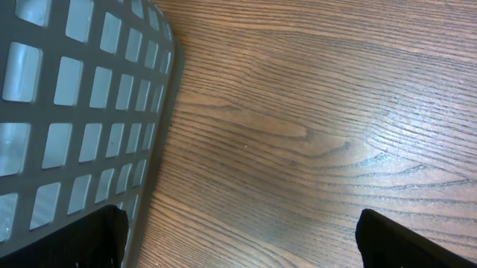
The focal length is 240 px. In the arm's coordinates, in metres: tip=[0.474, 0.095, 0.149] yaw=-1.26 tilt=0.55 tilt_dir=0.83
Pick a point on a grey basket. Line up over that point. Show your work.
Grey basket: pixel (92, 54)
Spot straight below the gripper: (282, 171)
Gap right in the image: about -0.094 m
Gap up in the image: about 0.080 m
Image right, in the arm's axes = (cos(yaw), sin(yaw)) = (cos(-1.26), sin(-1.26)) = (0.306, -0.952)
Image up, in the arm's axes = (-sin(yaw), cos(yaw)) = (0.952, 0.306)
Move = gap right * image right + gap up * image up = -0.094 * (0.306, -0.952) + 0.080 * (0.952, 0.306) = (0.047, 0.114) m
Target = tip + move = (0.474, 0.095) + (0.047, 0.114) = (0.521, 0.209) m
Distance to move = sqrt(0.047^2 + 0.114^2) = 0.123 m
Lined up already (within 0.02 m)? 0.123 >= 0.02, so no
